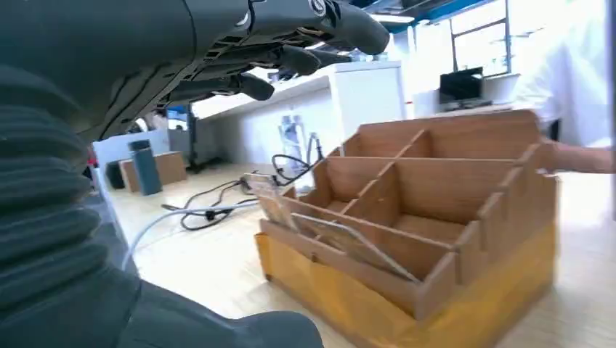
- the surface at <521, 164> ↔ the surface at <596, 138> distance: 65.7 cm
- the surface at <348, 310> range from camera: 20.7 cm
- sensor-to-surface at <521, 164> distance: 18.9 cm
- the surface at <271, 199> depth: 25.8 cm
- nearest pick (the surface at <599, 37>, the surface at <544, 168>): the surface at <544, 168>
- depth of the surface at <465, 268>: 16.5 cm
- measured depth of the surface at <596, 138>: 64.8 cm
